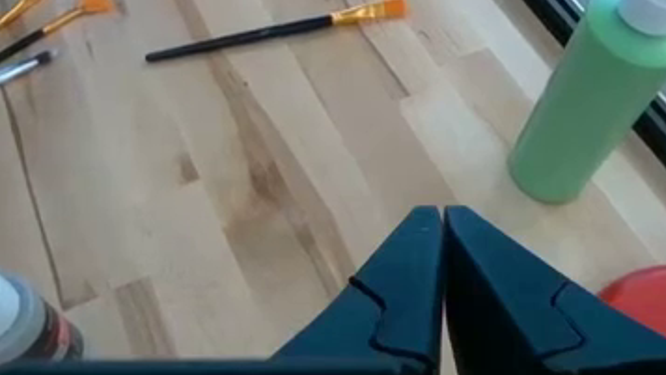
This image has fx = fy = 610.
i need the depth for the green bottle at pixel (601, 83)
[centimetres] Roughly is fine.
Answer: Approximately 27 centimetres.
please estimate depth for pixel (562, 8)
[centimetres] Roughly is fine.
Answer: Around 43 centimetres.
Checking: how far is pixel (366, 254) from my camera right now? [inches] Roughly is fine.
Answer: 14 inches.
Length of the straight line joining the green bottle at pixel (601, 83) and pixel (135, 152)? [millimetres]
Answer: Estimated: 265 millimetres.
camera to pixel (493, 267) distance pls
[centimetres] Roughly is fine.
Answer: Its depth is about 8 centimetres.
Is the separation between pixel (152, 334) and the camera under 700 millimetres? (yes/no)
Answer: yes
